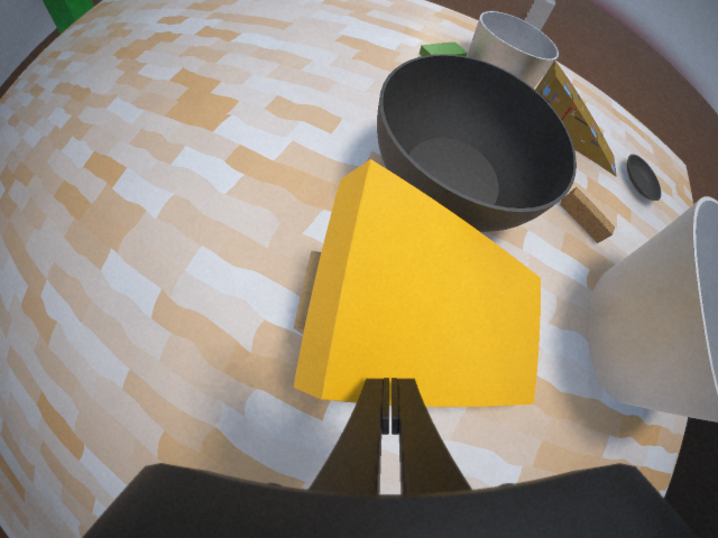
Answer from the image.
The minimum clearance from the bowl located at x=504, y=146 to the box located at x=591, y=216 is 5.5 cm.
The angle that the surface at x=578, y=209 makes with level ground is 89°.
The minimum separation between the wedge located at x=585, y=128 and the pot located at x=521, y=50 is 2.0 cm.
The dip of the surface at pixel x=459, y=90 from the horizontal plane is 75°.
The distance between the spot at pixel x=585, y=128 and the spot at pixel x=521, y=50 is 12.1 cm.
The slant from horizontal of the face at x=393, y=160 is 85°.
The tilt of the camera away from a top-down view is 18°.
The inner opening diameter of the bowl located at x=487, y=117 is 15.6 cm.
